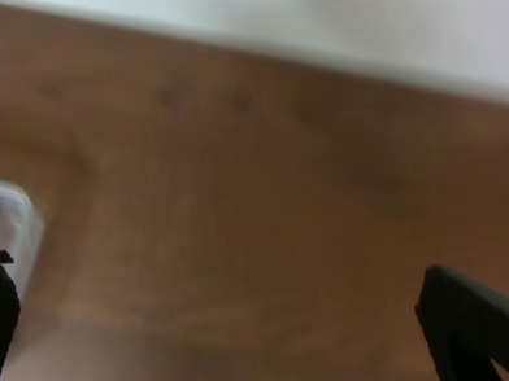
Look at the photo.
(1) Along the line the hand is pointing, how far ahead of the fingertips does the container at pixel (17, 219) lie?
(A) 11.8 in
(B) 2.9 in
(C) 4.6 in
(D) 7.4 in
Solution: (A)
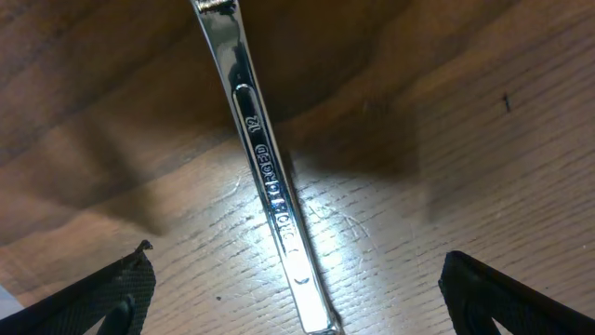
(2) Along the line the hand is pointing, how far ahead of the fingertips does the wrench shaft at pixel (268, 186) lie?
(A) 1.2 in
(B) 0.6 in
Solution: (B)
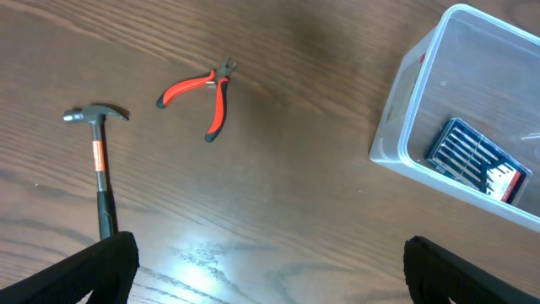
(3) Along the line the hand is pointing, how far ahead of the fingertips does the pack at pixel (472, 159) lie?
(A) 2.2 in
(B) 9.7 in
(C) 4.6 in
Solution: (B)
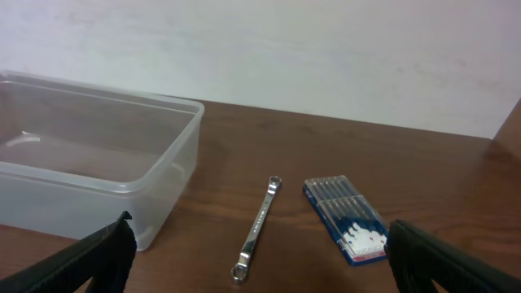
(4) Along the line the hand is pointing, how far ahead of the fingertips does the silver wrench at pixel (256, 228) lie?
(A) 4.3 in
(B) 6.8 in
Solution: (B)
